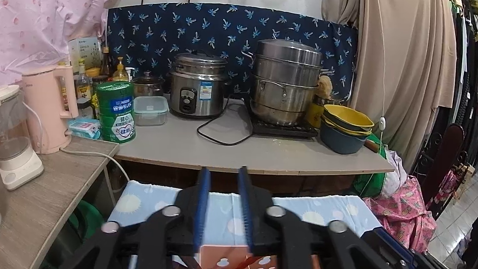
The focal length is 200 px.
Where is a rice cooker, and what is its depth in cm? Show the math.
Location: (197, 86)
Edges: (193, 119), (201, 54)
Size in the image = sqrt((201 - 193)^2 + (119 - 54)^2) = 65 px
True size ≈ 26.6 cm
Depth = focal length * true size / size in the image = 200 * 26.6 / 65 = 81.8 cm
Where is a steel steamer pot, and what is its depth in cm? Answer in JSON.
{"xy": [284, 83], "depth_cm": 71.1}
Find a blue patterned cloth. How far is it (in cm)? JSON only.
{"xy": [316, 212], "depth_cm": 45.2}
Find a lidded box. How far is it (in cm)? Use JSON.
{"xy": [151, 111], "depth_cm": 73.0}
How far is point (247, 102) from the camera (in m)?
1.060
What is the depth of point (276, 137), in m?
0.796
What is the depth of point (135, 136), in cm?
67.1
